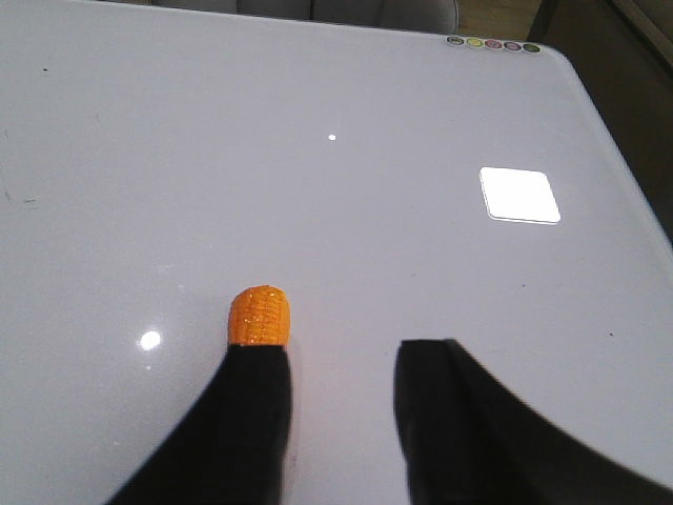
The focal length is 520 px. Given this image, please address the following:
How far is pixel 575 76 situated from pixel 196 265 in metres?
0.60

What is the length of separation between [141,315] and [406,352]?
0.34m

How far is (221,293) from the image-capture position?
426mm

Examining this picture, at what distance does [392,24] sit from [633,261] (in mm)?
538

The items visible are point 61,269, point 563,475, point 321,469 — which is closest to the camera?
point 563,475

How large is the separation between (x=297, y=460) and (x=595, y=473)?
0.30 m

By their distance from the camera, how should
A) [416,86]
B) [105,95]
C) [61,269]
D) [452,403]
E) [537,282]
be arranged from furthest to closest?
1. [416,86]
2. [105,95]
3. [537,282]
4. [61,269]
5. [452,403]

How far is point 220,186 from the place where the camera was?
20.07 inches

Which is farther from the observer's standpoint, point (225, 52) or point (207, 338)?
point (225, 52)

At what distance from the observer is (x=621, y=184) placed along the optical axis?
1.893ft

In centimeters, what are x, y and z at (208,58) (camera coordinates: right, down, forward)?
(-15.9, -23.3, 66.6)

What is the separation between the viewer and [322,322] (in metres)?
0.42

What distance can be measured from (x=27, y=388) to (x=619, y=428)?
1.382ft

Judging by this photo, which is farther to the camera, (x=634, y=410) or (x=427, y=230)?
(x=427, y=230)

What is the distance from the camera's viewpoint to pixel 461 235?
1.636 feet

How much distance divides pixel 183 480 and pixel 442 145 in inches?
21.88

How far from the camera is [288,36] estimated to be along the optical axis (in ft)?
2.38

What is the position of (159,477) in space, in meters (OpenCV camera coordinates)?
(-0.025, 0.034, 0.076)

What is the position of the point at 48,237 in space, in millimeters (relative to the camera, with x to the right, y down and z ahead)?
(-243, -3, 446)

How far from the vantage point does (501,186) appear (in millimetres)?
553

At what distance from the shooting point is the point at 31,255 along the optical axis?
432 millimetres

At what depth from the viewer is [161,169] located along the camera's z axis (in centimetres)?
51.7

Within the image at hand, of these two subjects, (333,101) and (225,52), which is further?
(225,52)
